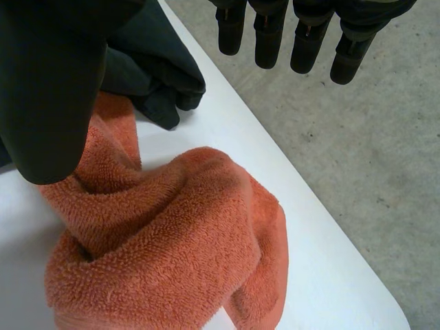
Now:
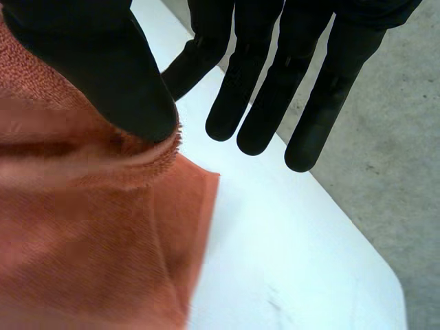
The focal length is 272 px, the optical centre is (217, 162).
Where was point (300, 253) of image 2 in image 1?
[320, 288]
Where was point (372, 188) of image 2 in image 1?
[382, 220]
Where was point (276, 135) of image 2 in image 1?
[288, 161]
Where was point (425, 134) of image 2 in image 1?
[437, 172]
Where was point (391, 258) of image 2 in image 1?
[397, 292]
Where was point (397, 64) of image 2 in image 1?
[413, 103]
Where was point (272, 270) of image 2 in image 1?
[299, 308]
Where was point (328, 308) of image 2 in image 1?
out of view
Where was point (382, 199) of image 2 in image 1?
[391, 232]
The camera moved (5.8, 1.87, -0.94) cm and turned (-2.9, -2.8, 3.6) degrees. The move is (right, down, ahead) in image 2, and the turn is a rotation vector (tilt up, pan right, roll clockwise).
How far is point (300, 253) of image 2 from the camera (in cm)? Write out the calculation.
Match in image 1: (320, 288)
Lens distortion: small
Corrected for the turn = (320, 288) rotated by (2.9, 2.8, -3.6) degrees = (340, 267)
Disparity in x = 340 - 300 = 40 px
Pixels from centre = 340 - 217 = 123 px
Depth = (focal length * move right - pixels from centre * move ahead) / disparity = (272 * 5.8 - 123 * (-0.94)) / 40 = (1577.6 - (-115.62)) / 40 = 1693.22 / 40 = 42.3 cm
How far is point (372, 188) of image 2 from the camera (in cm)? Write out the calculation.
Match in image 1: (382, 220)
Lens distortion: small
Corrected for the turn = (382, 220) rotated by (2.9, 2.8, -3.6) degrees = (402, 196)
Disparity in x = 402 - 372 = 30 px
Pixels from centre = 402 - 217 = 185 px
Depth = (focal length * move right - pixels from centre * move ahead) / disparity = (272 * 5.8 - 185 * (-0.94)) / 30 = (1577.6 - (-173.9)) / 30 = 1751.5 / 30 = 58.4 cm
